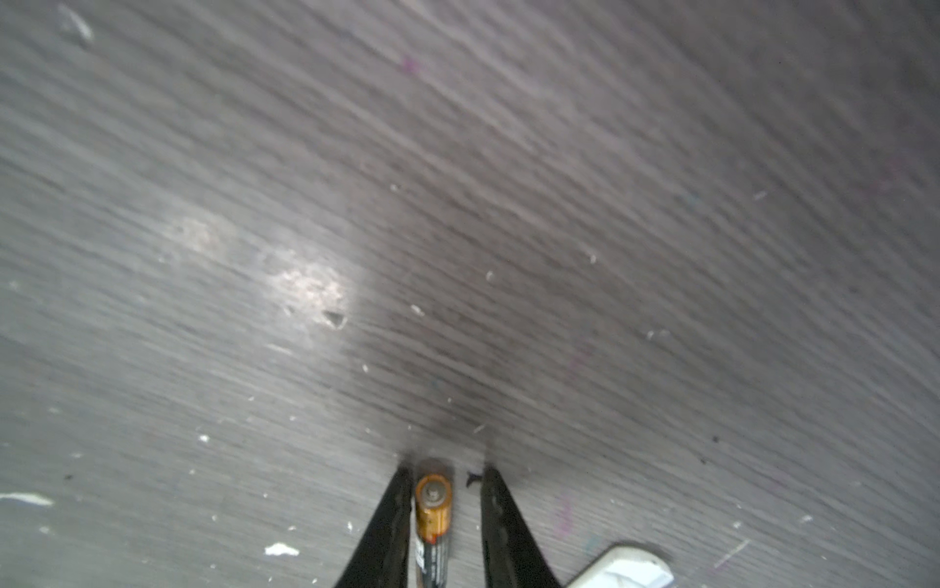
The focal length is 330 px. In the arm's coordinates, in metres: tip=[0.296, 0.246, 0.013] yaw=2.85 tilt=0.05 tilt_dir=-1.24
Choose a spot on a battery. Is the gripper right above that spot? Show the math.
Battery: pixel (432, 503)
Going straight down, the gripper lands at: (445, 485)
Error right in the picture ≈ -0.003 m
Error up in the picture ≈ -0.003 m
Picture right, in the arm's axes = (cos(yaw), sin(yaw)) = (cos(2.85), sin(2.85)) = (-0.958, 0.287)
Picture up, in the arm's axes = (-sin(yaw), cos(yaw)) = (-0.287, -0.958)
Move = error right × picture right + error up × picture up = -0.003 × (-0.958, 0.287) + (-0.003) × (-0.287, -0.958) = (0.004, 0.002) m
Goal = tip + move = (0.296, 0.246) + (0.004, 0.002) = (0.300, 0.248) m
Length of the move = √(0.004² + 0.002²) = 0.004 m
Lined up (within 0.02 m)? 0.004 < 0.02, so yes
